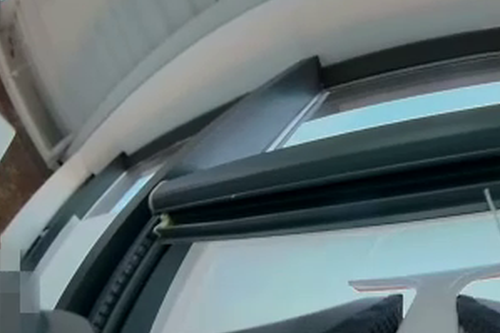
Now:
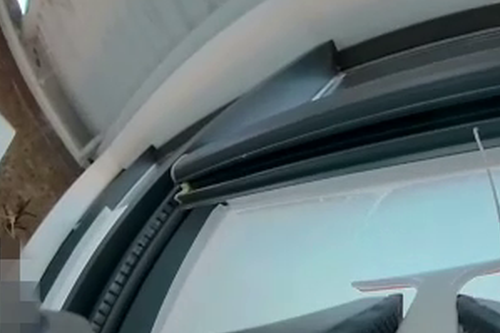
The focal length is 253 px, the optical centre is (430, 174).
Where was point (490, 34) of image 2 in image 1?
[476, 59]
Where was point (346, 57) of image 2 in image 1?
[331, 74]
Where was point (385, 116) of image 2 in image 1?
[387, 169]
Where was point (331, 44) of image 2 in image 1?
[316, 60]
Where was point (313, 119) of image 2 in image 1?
[308, 165]
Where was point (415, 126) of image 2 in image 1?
[417, 180]
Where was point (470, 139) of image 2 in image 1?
[474, 199]
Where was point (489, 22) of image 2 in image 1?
[475, 48]
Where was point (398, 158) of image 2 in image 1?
[401, 213]
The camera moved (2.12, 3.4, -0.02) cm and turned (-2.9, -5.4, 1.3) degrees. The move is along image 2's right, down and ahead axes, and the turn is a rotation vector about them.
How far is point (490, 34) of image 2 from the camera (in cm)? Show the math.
Match in image 1: (476, 59)
Lens distortion: too large to triangulate
Estimated depth ~ 75.0 cm
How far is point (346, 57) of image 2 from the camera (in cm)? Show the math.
Match in image 1: (331, 74)
Lens distortion: too large to triangulate
Estimated depth ~ 85.7 cm
